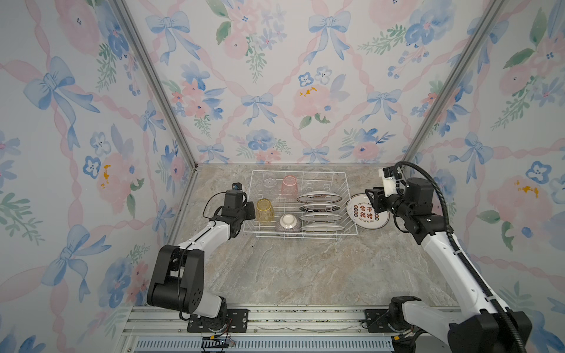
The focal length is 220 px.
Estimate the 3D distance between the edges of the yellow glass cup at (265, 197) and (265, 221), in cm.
10.5
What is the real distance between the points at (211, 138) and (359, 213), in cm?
82.2
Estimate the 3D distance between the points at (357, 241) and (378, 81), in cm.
68.1
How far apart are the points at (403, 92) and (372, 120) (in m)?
0.167
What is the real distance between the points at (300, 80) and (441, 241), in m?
0.764
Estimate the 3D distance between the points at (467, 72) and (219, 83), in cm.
97.3
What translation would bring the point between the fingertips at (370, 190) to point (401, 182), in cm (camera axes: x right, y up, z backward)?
3.9, 2.5, 14.0
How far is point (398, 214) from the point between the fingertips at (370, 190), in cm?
16.4
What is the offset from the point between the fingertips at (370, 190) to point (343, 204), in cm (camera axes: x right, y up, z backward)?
-4.6, -6.7, -19.0
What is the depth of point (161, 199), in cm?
95.8
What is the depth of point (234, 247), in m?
0.929
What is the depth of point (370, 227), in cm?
96.9
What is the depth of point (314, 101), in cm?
98.2
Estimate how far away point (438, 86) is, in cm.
92.5
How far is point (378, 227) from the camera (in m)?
0.967
